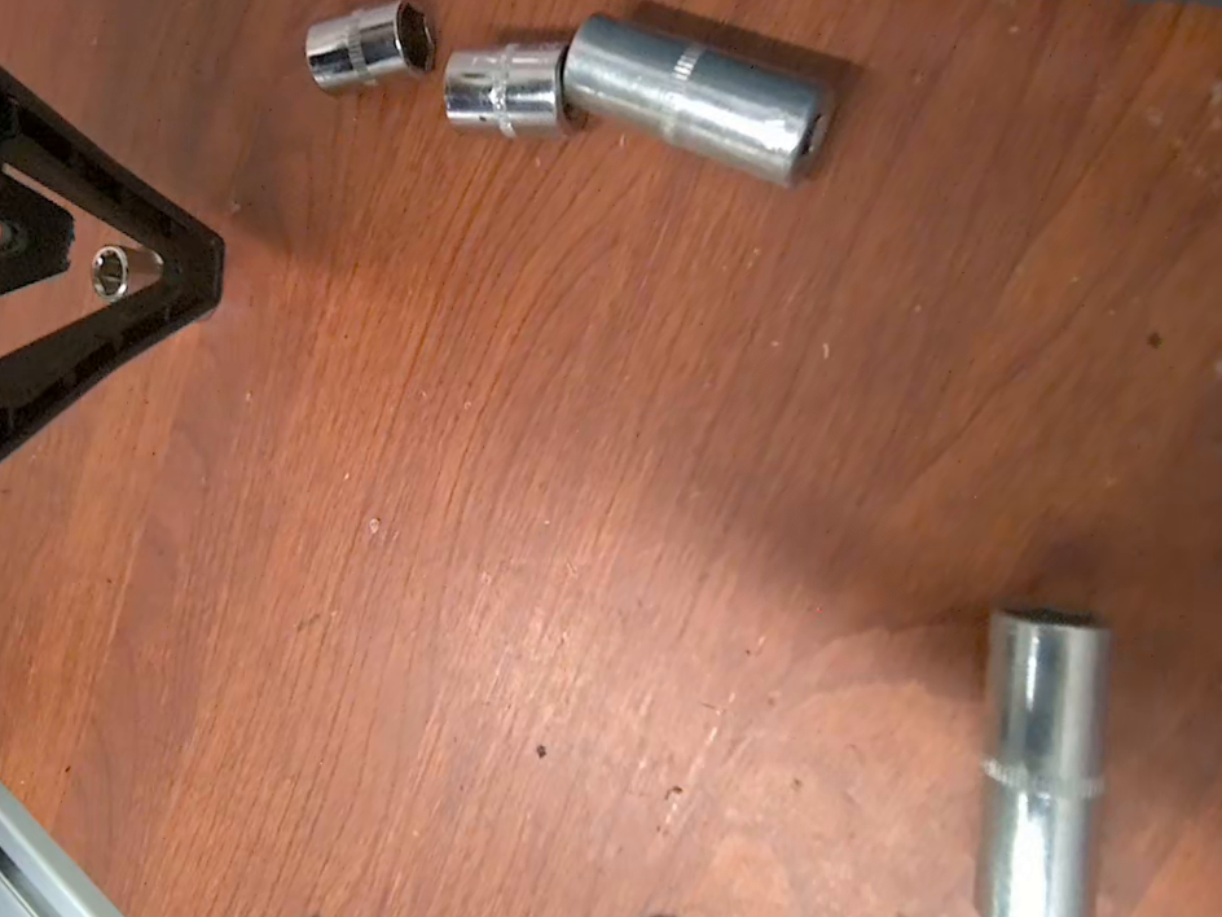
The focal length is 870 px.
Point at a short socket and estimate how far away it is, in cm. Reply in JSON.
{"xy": [372, 45], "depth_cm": 18.8}
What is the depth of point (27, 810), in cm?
28.0
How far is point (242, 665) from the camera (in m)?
0.232
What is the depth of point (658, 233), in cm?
17.3
